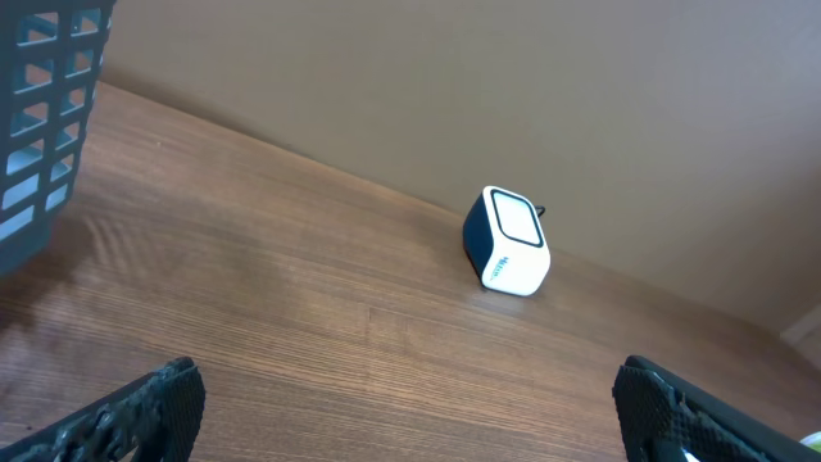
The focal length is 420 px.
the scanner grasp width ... 105 mm
